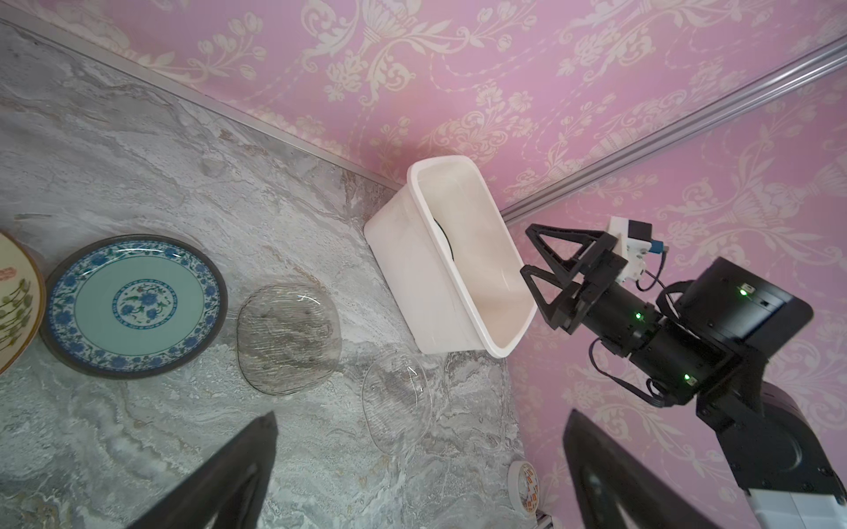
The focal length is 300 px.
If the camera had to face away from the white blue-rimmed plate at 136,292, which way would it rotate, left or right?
right
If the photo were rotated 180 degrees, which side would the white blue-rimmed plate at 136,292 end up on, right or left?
right
